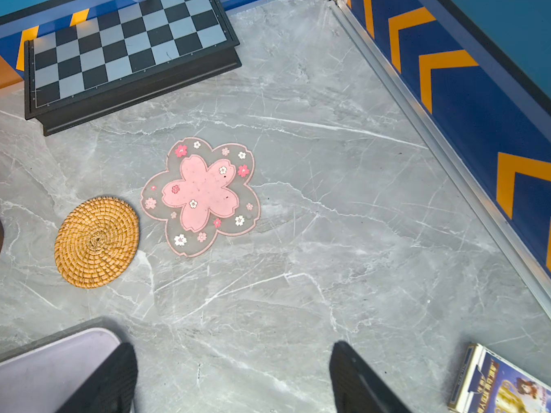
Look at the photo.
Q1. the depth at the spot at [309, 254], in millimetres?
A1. approximately 321 millimetres

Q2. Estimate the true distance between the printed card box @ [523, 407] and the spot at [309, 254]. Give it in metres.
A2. approximately 0.202 metres

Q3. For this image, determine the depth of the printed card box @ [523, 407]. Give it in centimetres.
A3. approximately 26.7 centimetres

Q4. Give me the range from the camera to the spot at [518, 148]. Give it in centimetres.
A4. approximately 35.8 centimetres

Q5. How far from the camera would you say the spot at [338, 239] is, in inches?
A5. approximately 13.0 inches

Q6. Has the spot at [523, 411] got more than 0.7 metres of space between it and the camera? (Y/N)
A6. N

